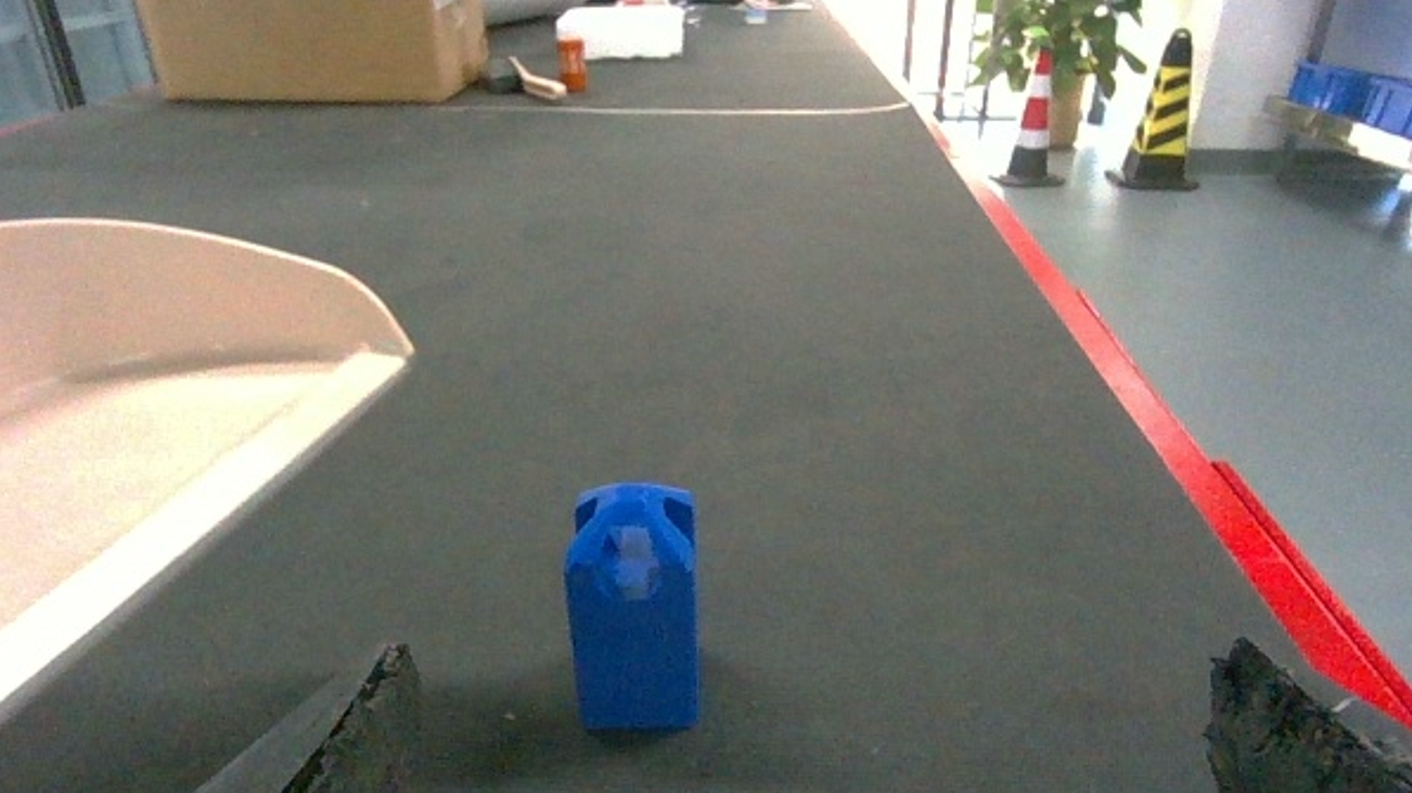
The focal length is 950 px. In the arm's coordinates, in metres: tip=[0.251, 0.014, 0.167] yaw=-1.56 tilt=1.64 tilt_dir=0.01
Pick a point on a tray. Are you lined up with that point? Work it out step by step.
Tray: pixel (129, 420)
Going straight down, the gripper lands: below the image
Offset right in the image ≈ -0.226 m
Offset up in the image ≈ 0.223 m
Image right, in the arm's axes = (cos(yaw), sin(yaw)) = (cos(-1.56), sin(-1.56)) = (0.011, -1.000)
Image up, in the arm's axes = (-sin(yaw), cos(yaw)) = (1.000, 0.011)
Move = offset right × image right + offset up × image up = -0.226 × (0.011, -1.000) + 0.223 × (1.000, 0.011) = (0.221, 0.228) m
Target = tip + move = (0.251, 0.014) + (0.221, 0.228) = (0.472, 0.242) m
Distance to move = √(0.221² + 0.228²) = 0.318 m
Lined up (within 0.02 m)? 0.318 ≥ 0.02, so no
